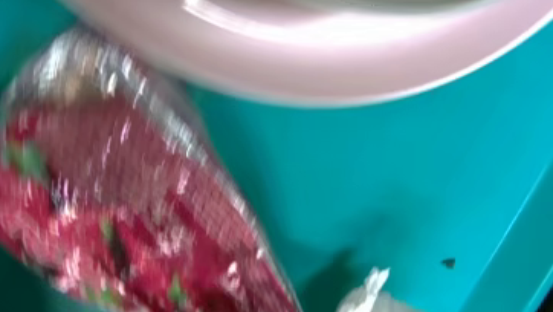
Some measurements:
(1) Does point column 353, row 71 lie beyond 20 centimetres of the camera?
A. Yes B. No
Solution: B
(2) How far back from the lens is point column 333, row 130?
A. 15.7 centimetres B. 9.1 centimetres
Solution: A
(3) camera to point column 139, row 132 distance pls
A. 5.8 centimetres B. 11.7 centimetres C. 23.5 centimetres
Solution: B
(4) What is the distance between the camera and point column 535, row 45?
A. 53.2 centimetres B. 16.8 centimetres C. 9.4 centimetres D. 29.9 centimetres
Solution: B
(5) distance camera point column 352, row 49
A. 6.6 centimetres B. 3.2 centimetres C. 1.5 centimetres D. 13.8 centimetres
Solution: D
(6) Point column 199, row 117 is how far from the camera?
A. 28.3 centimetres B. 57.0 centimetres C. 14.1 centimetres D. 114.8 centimetres
Solution: C
(7) What's the distance from my viewpoint to point column 29, row 43?
A. 12.6 centimetres B. 56.1 centimetres C. 26.6 centimetres
Solution: A
